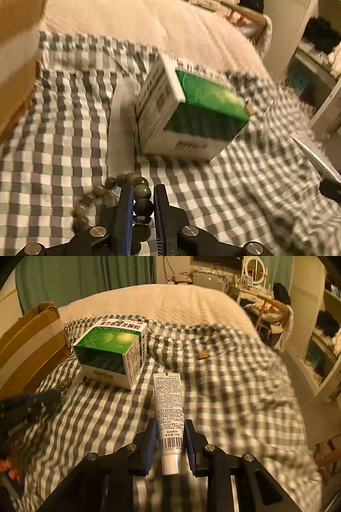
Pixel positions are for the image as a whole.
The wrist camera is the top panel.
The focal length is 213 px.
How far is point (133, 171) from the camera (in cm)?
19.0
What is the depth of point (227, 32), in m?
0.393
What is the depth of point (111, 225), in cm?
8.1
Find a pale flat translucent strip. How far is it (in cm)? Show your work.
Location: (120, 128)
Edges: (108, 126), (136, 128)
Size in the image = sqrt((136 - 108)^2 + (128 - 126)^2) = 28 px
Physical size ≈ 2.9 cm
Depth = focal length * physical size / size in the image = 213 * 2.9 / 28 = 22.1 cm
